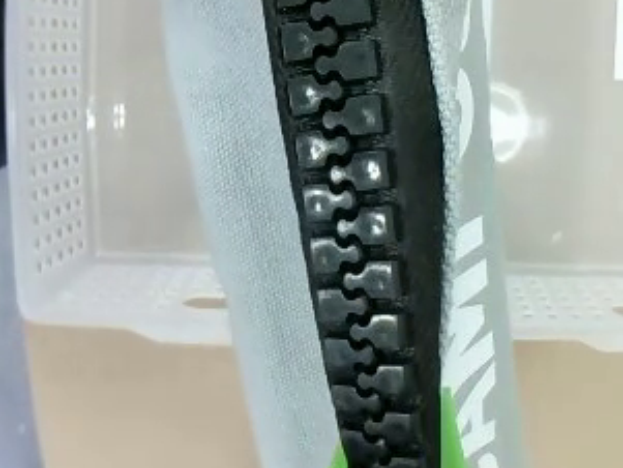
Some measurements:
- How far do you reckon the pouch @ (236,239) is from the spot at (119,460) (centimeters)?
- About 35.9 cm
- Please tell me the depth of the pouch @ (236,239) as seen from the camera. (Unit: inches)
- About 5.5 in
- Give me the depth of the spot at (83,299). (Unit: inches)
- About 14.4 in
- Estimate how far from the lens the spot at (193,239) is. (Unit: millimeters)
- About 412 mm
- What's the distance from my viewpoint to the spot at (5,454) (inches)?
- About 57.6 in
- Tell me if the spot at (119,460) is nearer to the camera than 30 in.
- Yes
